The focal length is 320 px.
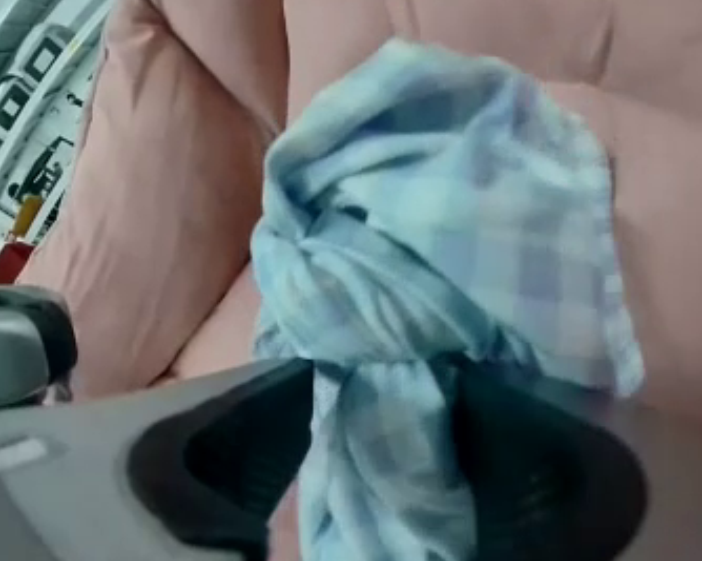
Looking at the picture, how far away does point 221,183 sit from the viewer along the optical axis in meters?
0.255

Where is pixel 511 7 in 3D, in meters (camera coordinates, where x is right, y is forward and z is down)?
(0.069, 0.094, -0.115)

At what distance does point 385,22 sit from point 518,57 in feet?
0.273

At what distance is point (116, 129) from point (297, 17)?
0.590 ft

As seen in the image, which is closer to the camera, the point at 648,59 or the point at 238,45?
the point at 648,59

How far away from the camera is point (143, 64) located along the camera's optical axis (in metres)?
0.205

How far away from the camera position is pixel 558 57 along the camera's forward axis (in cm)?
9.6

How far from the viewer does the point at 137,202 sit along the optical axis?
0.772ft

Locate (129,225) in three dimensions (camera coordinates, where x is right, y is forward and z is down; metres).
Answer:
(-0.187, 0.239, -0.038)

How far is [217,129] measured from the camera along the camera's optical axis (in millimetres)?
240

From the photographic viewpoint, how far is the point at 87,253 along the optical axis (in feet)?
0.781

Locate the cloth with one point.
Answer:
(434, 282)

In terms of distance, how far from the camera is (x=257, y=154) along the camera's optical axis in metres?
0.262

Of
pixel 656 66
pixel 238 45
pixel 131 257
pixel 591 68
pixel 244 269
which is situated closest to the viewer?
pixel 656 66

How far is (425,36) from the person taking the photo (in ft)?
0.447

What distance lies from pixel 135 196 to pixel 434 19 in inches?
10.16

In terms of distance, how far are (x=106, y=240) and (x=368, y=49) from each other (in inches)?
10.22

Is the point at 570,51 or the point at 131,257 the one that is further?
the point at 131,257
